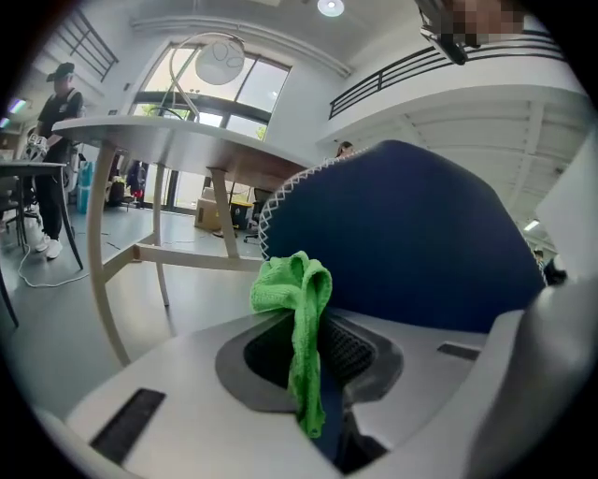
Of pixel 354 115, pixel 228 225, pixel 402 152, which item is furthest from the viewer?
pixel 354 115

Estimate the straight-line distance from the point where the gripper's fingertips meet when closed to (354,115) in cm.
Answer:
297.1

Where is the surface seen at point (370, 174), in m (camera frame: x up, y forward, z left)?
(0.076, 0.147, -0.080)

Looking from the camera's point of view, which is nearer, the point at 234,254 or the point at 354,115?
the point at 234,254

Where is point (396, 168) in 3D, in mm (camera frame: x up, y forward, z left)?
(89, 148, -119)

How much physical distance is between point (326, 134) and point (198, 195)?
305.7cm

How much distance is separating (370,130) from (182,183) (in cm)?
402.8

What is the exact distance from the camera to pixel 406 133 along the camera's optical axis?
5.432 ft

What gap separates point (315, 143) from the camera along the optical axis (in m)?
3.04

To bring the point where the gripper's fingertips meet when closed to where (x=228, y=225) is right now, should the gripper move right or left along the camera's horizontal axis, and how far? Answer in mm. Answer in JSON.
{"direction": "left", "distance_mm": 244}

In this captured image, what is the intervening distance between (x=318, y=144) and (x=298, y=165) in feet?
11.88

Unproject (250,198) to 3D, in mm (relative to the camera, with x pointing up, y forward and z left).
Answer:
(920, 3021, 1157)

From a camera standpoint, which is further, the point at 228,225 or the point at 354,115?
the point at 354,115

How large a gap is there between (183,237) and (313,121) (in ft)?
11.93

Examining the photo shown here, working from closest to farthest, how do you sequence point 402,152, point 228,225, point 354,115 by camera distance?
point 402,152 → point 228,225 → point 354,115

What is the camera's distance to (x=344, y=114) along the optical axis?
215.2 centimetres

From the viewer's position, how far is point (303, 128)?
9.312ft

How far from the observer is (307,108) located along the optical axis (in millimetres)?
2697

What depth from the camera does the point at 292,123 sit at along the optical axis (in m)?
2.72

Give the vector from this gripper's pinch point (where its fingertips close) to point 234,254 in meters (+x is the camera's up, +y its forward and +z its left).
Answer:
(0.003, 0.351, 0.244)

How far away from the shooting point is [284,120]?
2645mm

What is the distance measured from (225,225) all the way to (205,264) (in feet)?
0.51

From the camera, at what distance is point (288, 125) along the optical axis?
2711mm

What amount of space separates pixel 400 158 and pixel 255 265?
505 millimetres

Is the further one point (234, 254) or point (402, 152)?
point (234, 254)

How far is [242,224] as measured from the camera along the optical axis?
264.9 centimetres
